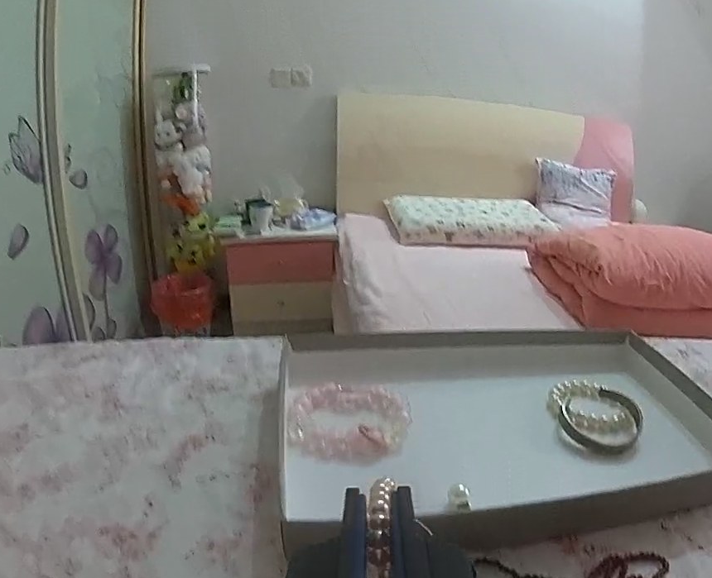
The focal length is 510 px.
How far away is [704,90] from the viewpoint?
2.24 meters

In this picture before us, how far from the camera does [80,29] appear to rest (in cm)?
139.3

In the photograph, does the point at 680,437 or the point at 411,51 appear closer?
the point at 680,437

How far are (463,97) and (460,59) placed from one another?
7.16 inches

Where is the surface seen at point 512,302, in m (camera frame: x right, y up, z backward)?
(0.450, -0.030, -1.420)

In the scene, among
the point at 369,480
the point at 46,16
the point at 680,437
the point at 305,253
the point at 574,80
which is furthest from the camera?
the point at 574,80

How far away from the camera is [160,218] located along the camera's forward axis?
2146 mm

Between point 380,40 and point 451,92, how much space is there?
402 mm

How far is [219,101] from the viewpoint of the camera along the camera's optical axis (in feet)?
6.96

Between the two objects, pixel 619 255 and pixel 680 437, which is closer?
pixel 680 437

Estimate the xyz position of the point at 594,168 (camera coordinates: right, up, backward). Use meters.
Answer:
(1.149, 0.636, -2.272)

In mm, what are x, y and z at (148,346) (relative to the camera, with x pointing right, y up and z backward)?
(-201, -50, -462)

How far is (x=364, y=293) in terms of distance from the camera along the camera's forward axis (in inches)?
57.93

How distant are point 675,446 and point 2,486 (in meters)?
0.49

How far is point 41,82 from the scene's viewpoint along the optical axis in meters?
1.21

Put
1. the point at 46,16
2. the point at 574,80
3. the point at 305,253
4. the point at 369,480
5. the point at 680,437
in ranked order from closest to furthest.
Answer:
the point at 369,480, the point at 680,437, the point at 46,16, the point at 305,253, the point at 574,80

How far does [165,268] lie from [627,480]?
2201 millimetres

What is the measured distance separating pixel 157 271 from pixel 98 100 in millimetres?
904

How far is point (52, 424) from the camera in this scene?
336 mm

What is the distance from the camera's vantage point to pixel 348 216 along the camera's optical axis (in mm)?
2233

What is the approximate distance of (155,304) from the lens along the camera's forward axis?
6.382ft

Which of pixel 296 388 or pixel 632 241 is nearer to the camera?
pixel 296 388

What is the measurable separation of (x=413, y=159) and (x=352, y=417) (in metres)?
2.00
